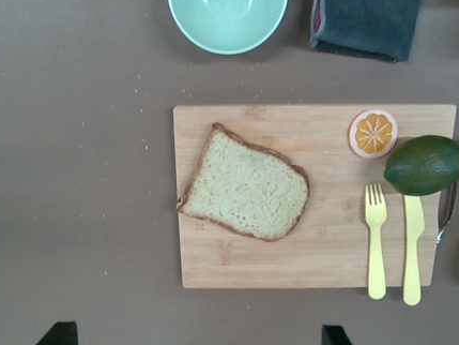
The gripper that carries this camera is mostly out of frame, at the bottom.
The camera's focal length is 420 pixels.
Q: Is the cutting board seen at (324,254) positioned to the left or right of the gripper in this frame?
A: right
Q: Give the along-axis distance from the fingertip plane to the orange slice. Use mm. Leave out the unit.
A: 330
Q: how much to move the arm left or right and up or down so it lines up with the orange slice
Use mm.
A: 182 to the right and 83 up
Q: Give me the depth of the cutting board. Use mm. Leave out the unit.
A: 538
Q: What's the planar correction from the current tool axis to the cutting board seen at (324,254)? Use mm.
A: 137 to the right and 75 down
